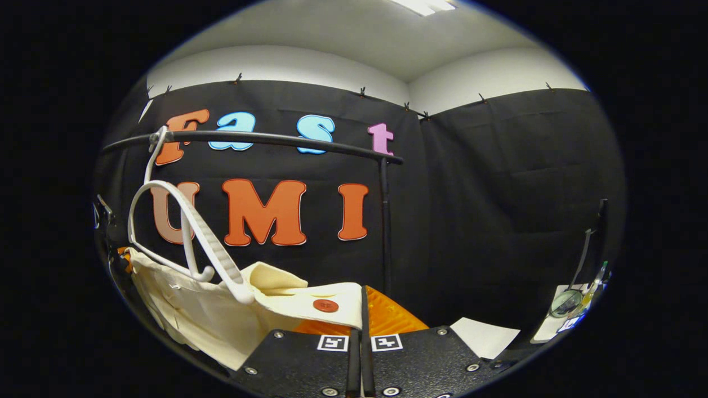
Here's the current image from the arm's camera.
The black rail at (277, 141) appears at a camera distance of 23.0 cm.
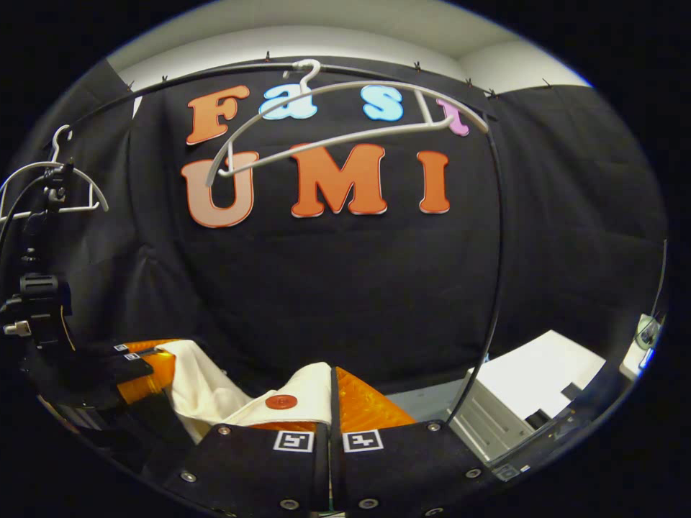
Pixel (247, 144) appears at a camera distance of 70.1 cm.
